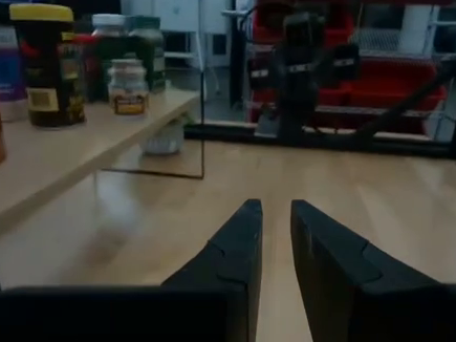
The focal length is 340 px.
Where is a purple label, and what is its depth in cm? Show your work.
Position in the image: (9, 86)
Edges: (3, 50), (12, 100)
Size in pixels = sqrt((12 - 3)^2 + (100 - 50)^2) = 51 px
Actual size: about 4.7 cm
Depth = focal length * actual size / size in pixels = 340 * 4.7 / 51 = 31.3 cm
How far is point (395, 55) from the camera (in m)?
2.090
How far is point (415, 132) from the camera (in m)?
2.066
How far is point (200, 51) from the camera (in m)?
5.204
